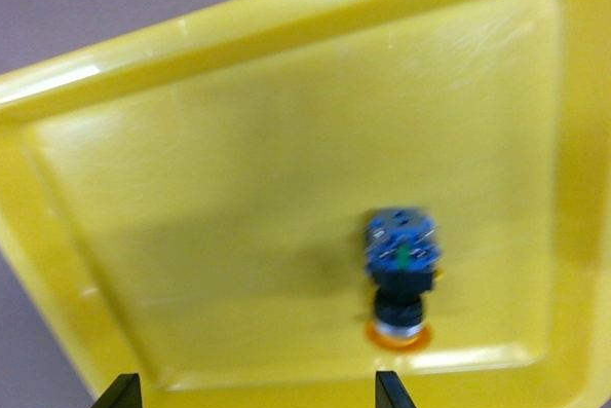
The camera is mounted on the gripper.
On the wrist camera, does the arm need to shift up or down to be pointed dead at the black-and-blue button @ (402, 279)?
Up.
